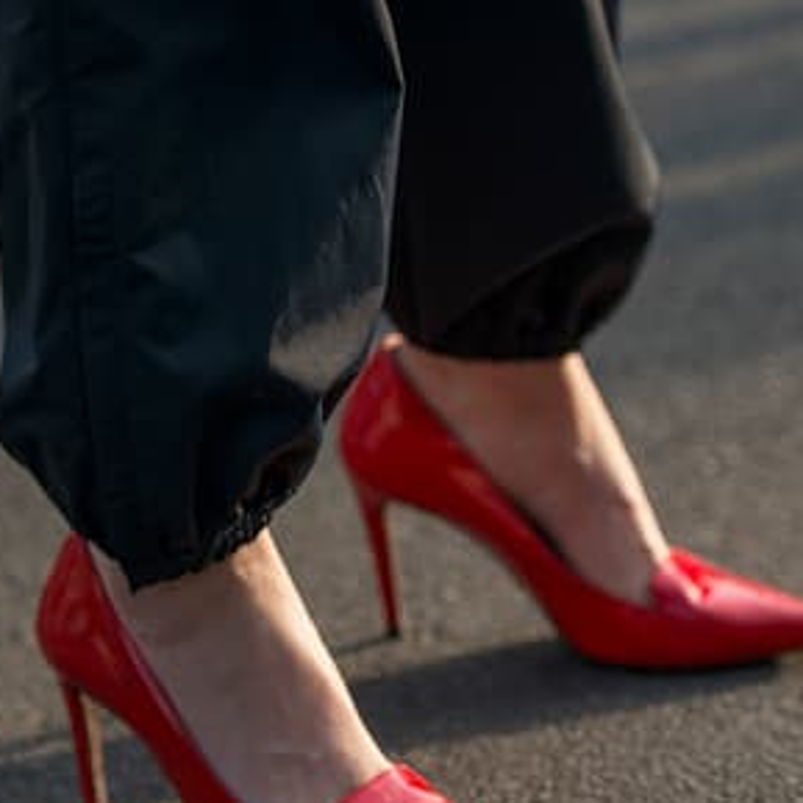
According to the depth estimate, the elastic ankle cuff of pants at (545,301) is 1.72 meters from the camera.
